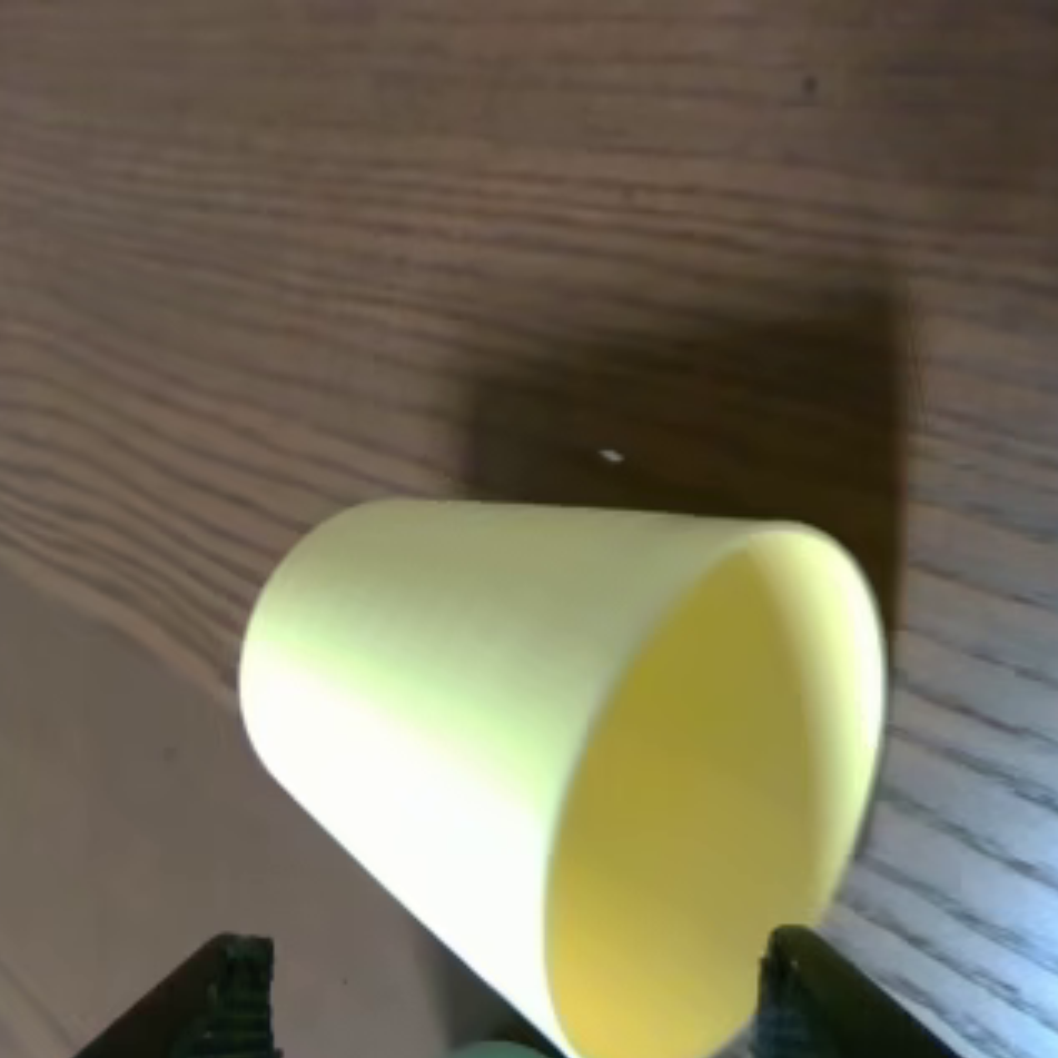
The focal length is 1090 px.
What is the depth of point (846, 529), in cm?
16.9
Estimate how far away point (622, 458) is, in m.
0.193
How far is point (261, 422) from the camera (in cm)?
26.0
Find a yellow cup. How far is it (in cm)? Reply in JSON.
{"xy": [565, 689], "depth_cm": 12.3}
